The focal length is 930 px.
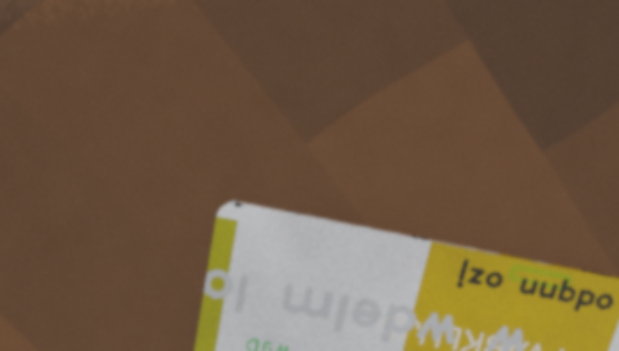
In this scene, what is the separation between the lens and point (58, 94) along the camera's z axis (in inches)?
6.02

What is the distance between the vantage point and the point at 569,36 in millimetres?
145

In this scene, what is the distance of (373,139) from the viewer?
0.152m

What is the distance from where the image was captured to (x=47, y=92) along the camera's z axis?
0.153 meters

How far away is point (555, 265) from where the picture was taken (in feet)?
0.515

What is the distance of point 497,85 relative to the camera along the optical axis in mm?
148

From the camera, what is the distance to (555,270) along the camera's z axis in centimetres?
15.7
